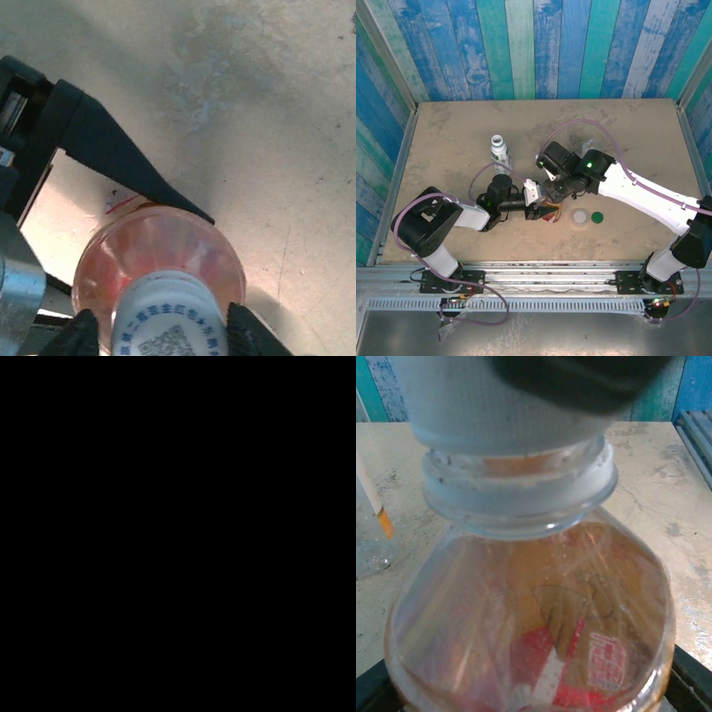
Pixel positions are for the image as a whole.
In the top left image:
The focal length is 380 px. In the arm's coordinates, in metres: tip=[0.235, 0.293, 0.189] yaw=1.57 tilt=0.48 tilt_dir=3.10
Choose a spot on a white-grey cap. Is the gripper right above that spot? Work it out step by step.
White-grey cap: at (169, 352)
Going straight down, the gripper lands at: (162, 327)
Error right in the picture ≈ 0.001 m
Error up in the picture ≈ -0.004 m
Picture right, in the arm's axes = (cos(yaw), sin(yaw)) = (cos(1.57), sin(1.57)) = (0.001, 1.000)
Picture up, in the arm's axes = (-sin(yaw), cos(yaw)) = (-1.000, 0.001)
Move = error right * picture right + error up * picture up = 0.001 * (0.001, 1.000) + (-0.004) * (-1.000, 0.001) = (0.004, 0.001) m
New position = tip + move = (0.235, 0.293) + (0.004, 0.001) = (0.239, 0.294) m
Length of the move = sqrt(0.004^2 + 0.001^2) = 0.004 m
Lined up (within 0.02 m)? 0.004 < 0.02, so yes
